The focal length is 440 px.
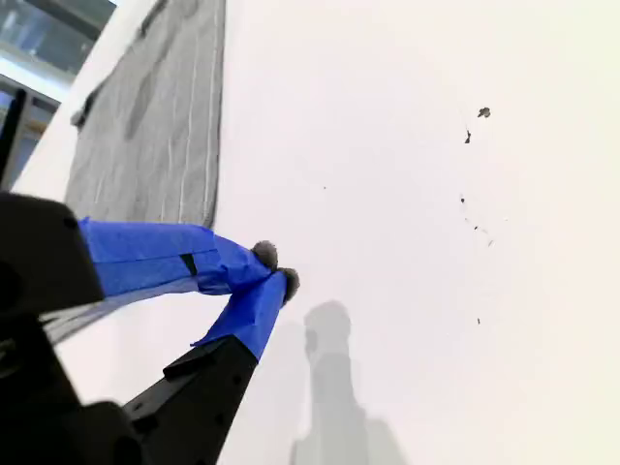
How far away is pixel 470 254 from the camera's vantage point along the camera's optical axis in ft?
0.372

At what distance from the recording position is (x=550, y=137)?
0.108 m

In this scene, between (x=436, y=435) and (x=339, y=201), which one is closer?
(x=436, y=435)

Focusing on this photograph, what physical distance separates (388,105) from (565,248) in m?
0.079

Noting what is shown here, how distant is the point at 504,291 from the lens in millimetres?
104

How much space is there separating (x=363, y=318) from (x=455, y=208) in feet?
0.140

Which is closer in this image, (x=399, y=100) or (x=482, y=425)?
(x=482, y=425)

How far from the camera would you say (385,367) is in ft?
0.407

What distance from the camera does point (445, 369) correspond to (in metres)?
0.110

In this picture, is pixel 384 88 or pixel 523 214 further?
pixel 384 88

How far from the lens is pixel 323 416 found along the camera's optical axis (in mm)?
136

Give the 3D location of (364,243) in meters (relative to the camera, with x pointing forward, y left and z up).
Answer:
(0.142, -0.017, -0.004)

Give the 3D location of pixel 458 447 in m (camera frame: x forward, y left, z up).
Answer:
(0.103, -0.034, -0.051)

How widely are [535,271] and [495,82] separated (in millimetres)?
57

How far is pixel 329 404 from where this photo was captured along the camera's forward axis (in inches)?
5.30

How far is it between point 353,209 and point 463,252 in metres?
0.045

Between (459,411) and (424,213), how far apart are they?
0.054 metres

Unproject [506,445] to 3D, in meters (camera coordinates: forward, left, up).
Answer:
(0.097, -0.042, -0.047)

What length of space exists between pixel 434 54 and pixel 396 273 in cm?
7.3

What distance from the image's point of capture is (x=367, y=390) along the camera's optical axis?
12.6 cm

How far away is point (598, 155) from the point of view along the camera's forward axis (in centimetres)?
9.7
